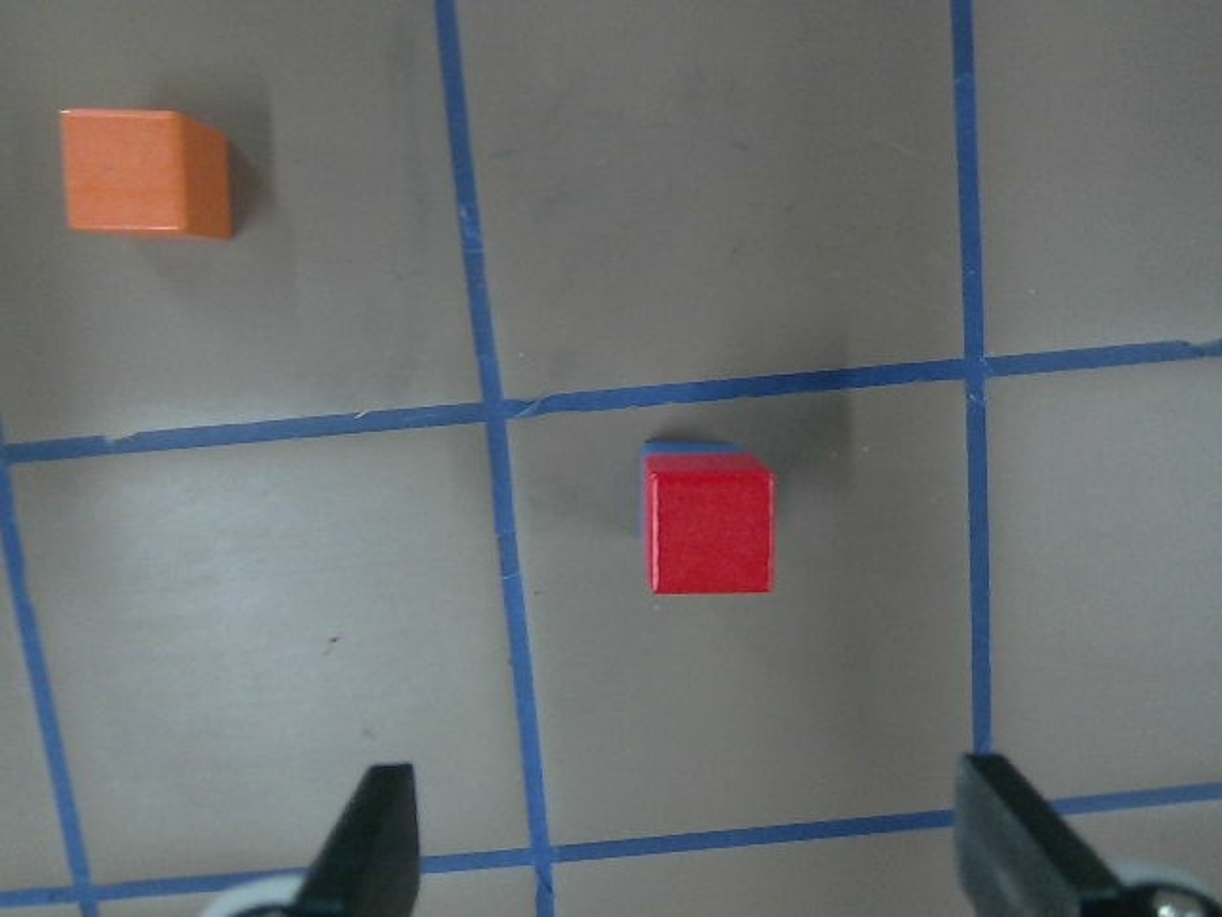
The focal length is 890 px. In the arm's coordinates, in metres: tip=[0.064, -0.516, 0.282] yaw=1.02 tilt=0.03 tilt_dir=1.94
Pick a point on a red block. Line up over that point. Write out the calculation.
Red block: at (711, 501)
Spot straight below the gripper: (630, 523)
Error right in the picture ~ 0.028 m
Error up in the picture ~ 0.024 m
Picture right, in the arm's axes = (cos(yaw), sin(yaw)) = (cos(1.02), sin(1.02)) = (0.523, 0.852)
Picture up, in the arm's axes = (-sin(yaw), cos(yaw)) = (-0.852, 0.523)
Move = error right * picture right + error up * picture up = 0.028 * (0.523, 0.852) + 0.024 * (-0.852, 0.523) = (-0.006, 0.036) m
New position = tip + move = (0.064, -0.516) + (-0.006, 0.036) = (0.058, -0.480) m
Length of the move = sqrt((-0.006)**2 + 0.036**2) = 0.036 m
Lined up already (within 0.02 m)? 0.036 >= 0.02, so no
